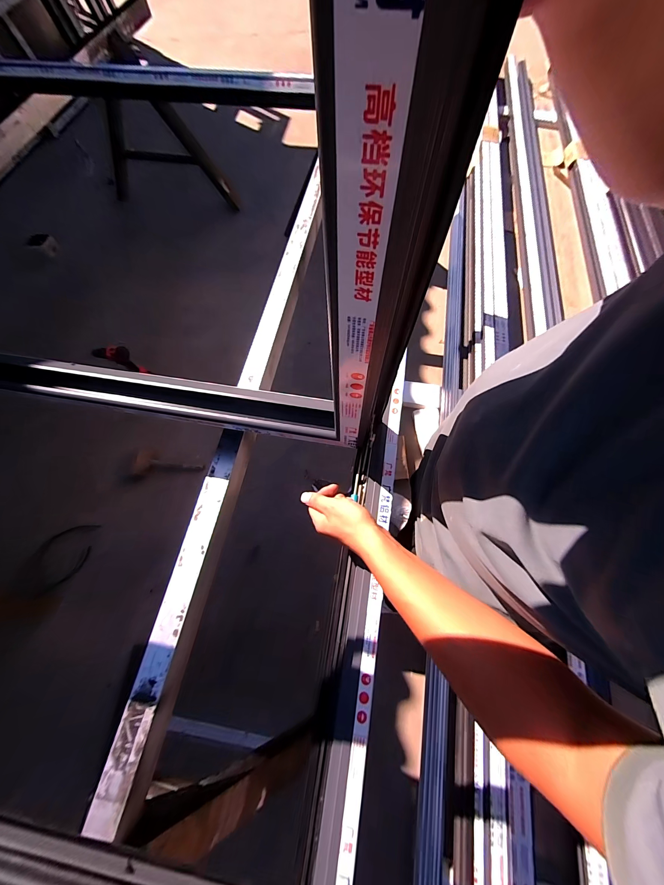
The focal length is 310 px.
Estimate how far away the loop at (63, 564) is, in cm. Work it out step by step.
Opposite edges: (23, 594), (94, 524)
True span: about 39.5 cm
Span in pixels = sqrt((94 - 23)^2 + (594 - 524)^2) = 100 px
Distance from the camera = focal length * true span / span in pixels = 310 * 39.5 / 100 = 122.5 cm
